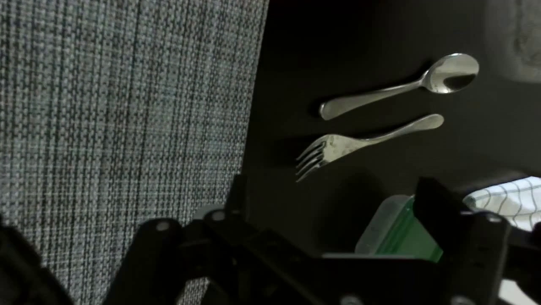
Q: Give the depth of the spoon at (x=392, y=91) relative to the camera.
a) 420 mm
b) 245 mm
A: b
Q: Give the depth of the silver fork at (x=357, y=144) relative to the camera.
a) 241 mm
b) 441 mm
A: a
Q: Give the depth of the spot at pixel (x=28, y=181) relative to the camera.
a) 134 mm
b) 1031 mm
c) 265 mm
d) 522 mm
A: a
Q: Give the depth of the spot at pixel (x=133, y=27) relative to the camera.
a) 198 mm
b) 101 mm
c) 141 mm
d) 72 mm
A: c
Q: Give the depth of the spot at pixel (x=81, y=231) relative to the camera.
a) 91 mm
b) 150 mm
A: b
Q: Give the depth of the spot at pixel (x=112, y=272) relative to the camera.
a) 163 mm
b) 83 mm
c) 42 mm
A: a
